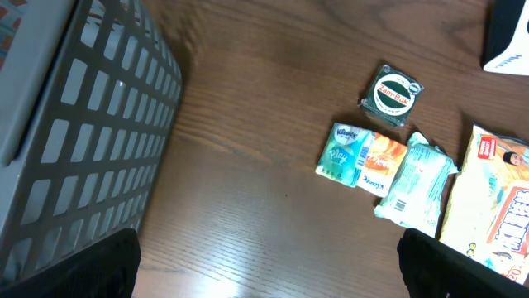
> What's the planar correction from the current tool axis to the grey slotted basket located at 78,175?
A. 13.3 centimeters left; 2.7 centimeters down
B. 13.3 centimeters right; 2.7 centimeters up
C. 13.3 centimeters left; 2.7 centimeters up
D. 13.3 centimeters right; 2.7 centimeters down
A
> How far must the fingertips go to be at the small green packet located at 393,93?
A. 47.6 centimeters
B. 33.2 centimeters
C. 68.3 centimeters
B
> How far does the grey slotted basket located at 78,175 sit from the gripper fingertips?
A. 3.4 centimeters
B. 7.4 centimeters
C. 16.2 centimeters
C
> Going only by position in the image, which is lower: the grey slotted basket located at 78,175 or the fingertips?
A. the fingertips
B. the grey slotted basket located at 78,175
A
